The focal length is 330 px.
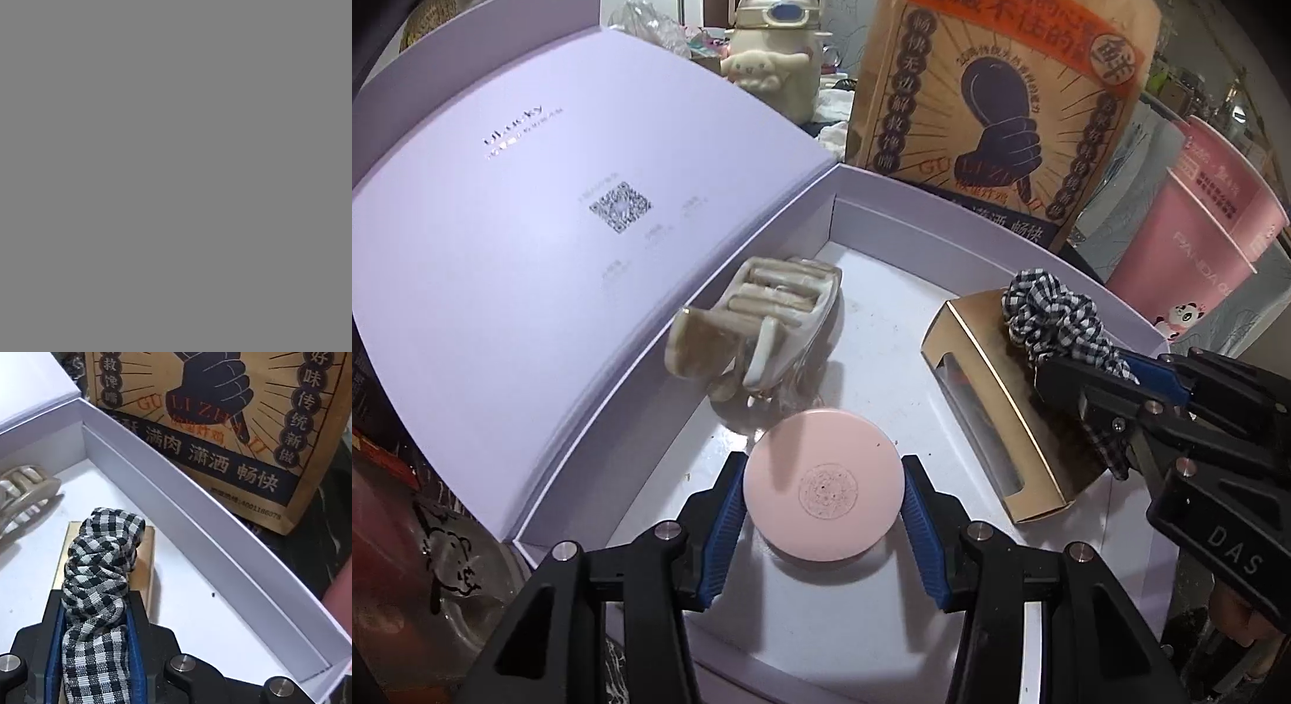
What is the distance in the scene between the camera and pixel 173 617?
0.567 ft

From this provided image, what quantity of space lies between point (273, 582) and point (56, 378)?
0.187 meters

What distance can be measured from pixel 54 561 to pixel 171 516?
0.076m

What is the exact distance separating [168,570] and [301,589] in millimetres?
84

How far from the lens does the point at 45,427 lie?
19.9 centimetres

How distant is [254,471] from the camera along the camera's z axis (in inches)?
7.36

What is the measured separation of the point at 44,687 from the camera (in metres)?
0.067

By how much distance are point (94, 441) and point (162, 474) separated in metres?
0.073

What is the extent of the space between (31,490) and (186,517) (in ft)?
0.335

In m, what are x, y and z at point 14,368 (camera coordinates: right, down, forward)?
(-0.109, -0.114, 0.190)

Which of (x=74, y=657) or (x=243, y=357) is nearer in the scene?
(x=74, y=657)

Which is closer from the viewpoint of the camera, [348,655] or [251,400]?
[348,655]

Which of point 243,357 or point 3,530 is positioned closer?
point 243,357

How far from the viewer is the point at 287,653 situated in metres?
0.153

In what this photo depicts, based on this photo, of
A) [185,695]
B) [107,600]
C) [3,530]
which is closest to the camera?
[185,695]

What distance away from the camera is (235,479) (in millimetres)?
197

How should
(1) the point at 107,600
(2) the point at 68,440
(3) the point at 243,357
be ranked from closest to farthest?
(1) the point at 107,600, (3) the point at 243,357, (2) the point at 68,440

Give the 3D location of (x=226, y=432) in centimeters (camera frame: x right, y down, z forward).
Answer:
(3.0, -5.2, 17.7)

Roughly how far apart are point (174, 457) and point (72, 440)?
0.077 metres

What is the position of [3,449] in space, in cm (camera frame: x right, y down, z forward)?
(-11.0, -5.2, 18.6)

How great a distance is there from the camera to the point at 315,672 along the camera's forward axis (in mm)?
137

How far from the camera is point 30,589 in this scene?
175 mm

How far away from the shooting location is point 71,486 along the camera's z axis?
22.5 centimetres
